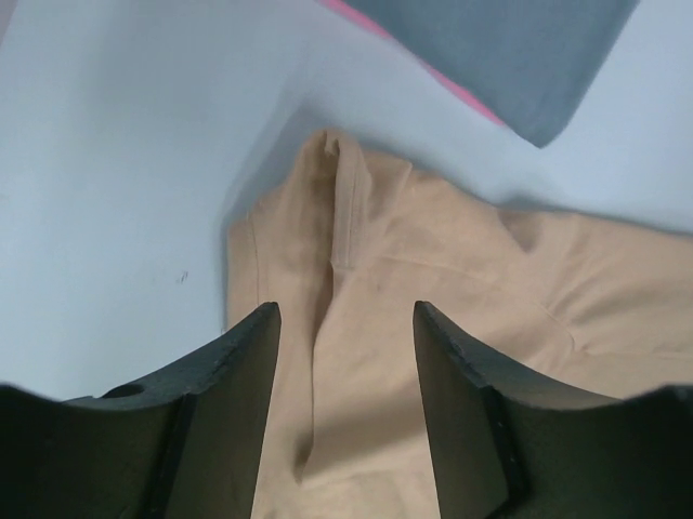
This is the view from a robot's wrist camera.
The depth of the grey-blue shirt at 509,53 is 202 millimetres.
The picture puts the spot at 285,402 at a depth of 258 millimetres.
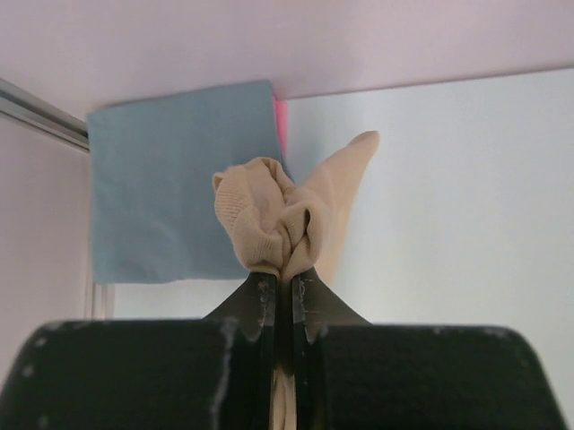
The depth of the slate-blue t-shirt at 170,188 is 418 millimetres.
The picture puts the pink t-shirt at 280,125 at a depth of 440 millimetres.
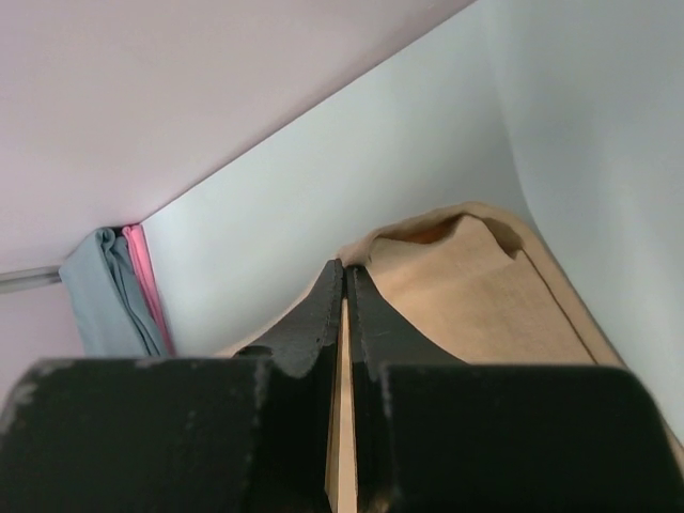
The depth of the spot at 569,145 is 214 millimetres.
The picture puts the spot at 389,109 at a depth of 285 millimetres.
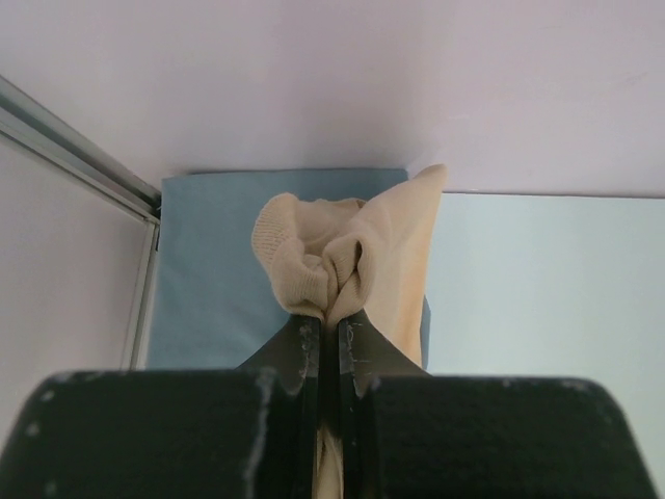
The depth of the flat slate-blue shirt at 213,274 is 380 millimetres.
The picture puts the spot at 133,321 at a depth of 465 millimetres.
